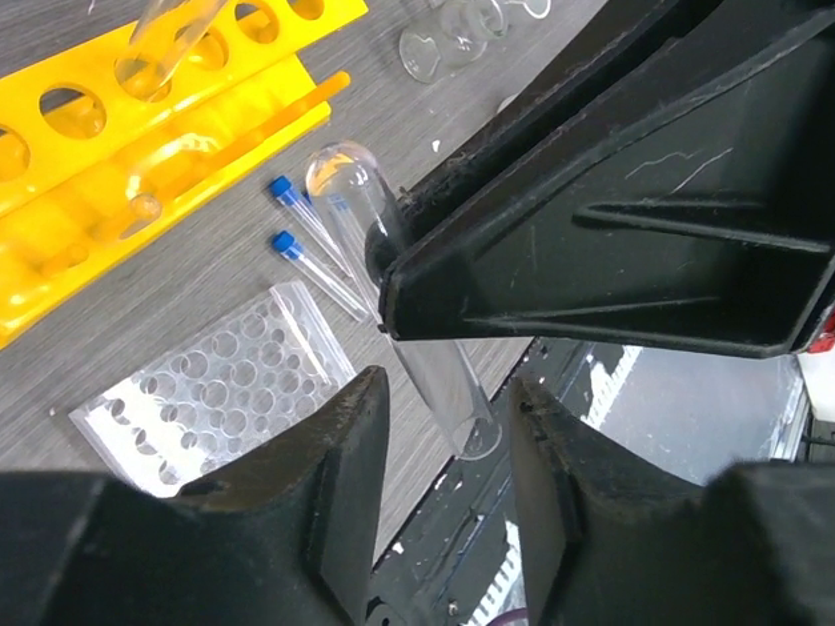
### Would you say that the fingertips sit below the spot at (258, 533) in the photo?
no

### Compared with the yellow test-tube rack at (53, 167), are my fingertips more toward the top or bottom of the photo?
bottom

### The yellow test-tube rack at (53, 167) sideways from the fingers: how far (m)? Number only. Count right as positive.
-0.15

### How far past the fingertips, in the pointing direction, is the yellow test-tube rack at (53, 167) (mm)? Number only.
95

